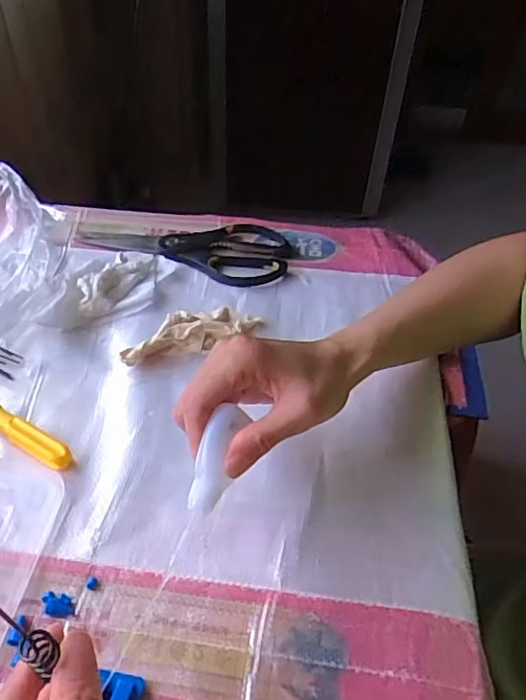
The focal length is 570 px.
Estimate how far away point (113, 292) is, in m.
0.53
